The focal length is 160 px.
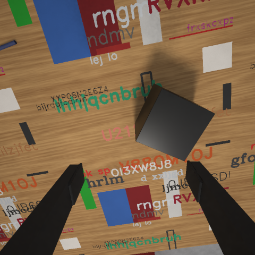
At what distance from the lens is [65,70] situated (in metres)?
0.192

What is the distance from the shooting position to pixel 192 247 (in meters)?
1.328

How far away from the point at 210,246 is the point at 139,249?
56.85 inches

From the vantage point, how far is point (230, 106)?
201 mm

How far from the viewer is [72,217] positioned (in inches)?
10.74

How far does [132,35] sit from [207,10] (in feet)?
0.272

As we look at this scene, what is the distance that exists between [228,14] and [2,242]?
48.8 cm

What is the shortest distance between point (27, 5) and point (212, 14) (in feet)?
0.641

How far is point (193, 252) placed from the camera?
134.5 centimetres

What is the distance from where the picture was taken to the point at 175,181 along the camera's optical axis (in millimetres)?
243

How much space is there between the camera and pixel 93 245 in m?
0.295

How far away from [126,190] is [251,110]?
8.18 inches

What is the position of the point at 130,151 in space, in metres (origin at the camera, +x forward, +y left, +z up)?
(0.227, -0.004, -0.035)

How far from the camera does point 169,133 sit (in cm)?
15.6

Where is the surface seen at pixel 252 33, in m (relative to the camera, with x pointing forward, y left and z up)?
(0.173, -0.138, 0.104)

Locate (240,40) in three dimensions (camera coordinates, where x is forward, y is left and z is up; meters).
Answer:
(0.176, -0.127, 0.097)

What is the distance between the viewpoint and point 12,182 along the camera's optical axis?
25.0 cm

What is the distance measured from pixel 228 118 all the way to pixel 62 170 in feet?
0.798
